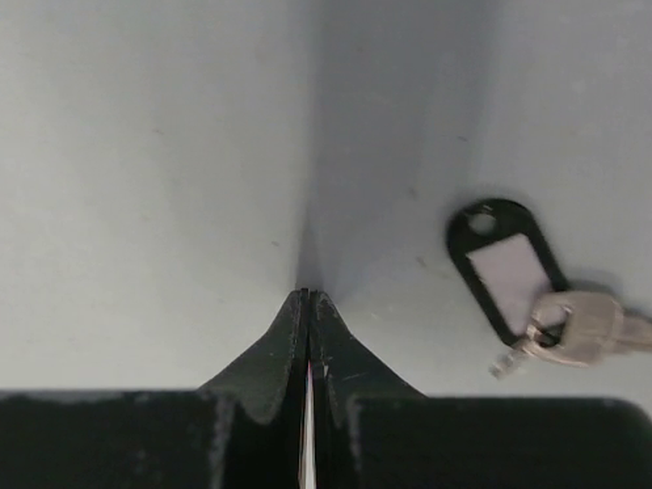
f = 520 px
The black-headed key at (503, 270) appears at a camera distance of 12.7 cm.
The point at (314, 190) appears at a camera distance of 13.0 cm.
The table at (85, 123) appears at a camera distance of 13.6 cm.
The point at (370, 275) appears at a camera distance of 14.0 cm.
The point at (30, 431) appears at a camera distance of 3.2 cm.
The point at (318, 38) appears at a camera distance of 10.8 cm.
